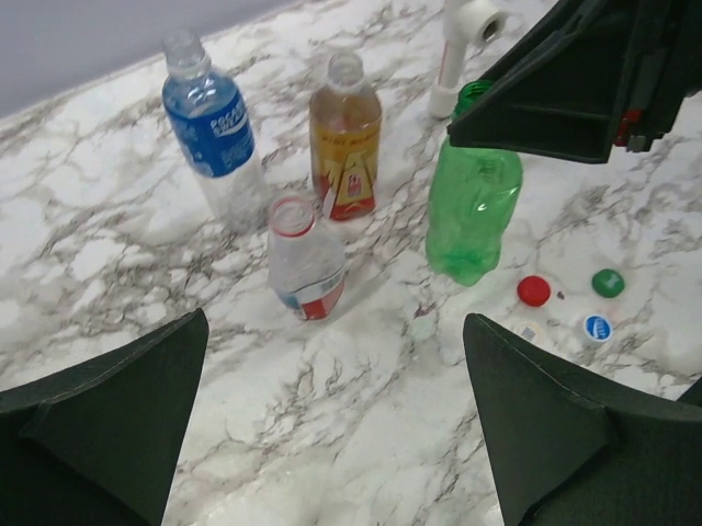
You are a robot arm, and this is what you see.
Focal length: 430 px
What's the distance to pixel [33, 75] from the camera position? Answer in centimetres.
Roughly 53.3 centimeters.
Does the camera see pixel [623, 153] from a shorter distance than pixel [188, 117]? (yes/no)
No.
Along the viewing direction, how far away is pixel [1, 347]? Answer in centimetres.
Roughly 41.2 centimeters.
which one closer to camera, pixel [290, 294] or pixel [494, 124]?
Pixel [494, 124].
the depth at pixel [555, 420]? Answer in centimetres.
Roughly 8.2 centimeters.
